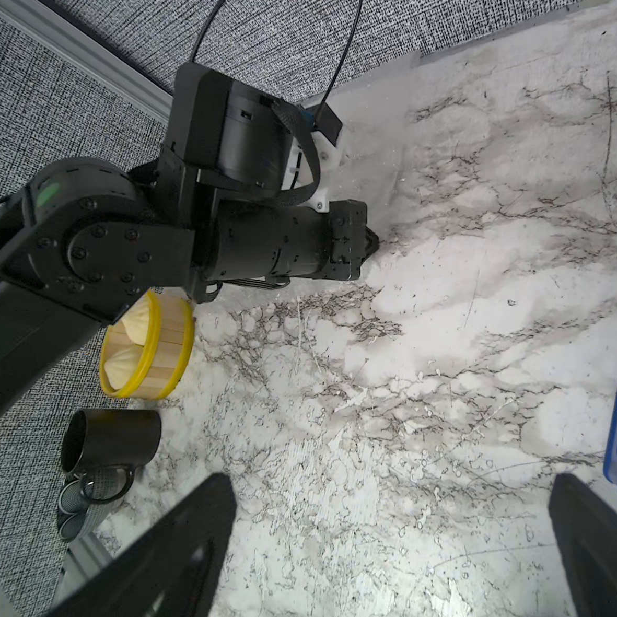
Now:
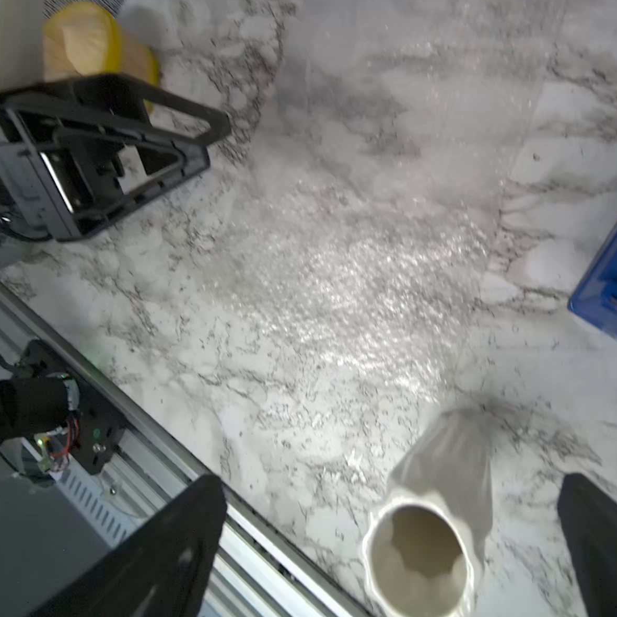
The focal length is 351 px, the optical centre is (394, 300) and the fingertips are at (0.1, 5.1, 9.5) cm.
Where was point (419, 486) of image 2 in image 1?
out of view
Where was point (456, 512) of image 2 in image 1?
out of view
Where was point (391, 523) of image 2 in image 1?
out of view
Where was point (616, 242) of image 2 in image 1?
out of view
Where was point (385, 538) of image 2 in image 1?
out of view
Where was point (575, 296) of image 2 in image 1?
[607, 463]
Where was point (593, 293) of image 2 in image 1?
out of view
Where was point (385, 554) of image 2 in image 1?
out of view
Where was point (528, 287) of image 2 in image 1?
[552, 456]
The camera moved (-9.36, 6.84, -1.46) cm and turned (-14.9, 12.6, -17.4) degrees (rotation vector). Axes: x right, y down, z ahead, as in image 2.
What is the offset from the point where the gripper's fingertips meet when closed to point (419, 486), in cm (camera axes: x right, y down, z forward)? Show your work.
In image 1: out of view, so can't triangulate
Depth ≈ 17.6 cm
Right of the camera ≈ 1.2 cm
Down from the camera ≈ 8.7 cm
Offset = (right, down, depth) - fingertips = (1.2, 8.7, 17.6) - (0.1, 5.1, 9.5) = (1.1, 3.6, 8.1) cm
Would the fingertips close on that exact spot? no
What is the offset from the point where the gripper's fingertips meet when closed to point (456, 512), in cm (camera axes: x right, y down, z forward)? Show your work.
In image 1: out of view, so can't triangulate
Depth ≈ 16.3 cm
Right of the camera ≈ 2.9 cm
Down from the camera ≈ 9.2 cm
Offset = (right, down, depth) - fingertips = (2.9, 9.2, 16.3) - (0.1, 5.1, 9.5) = (2.8, 4.1, 6.8) cm
Would the fingertips close on that exact spot? no
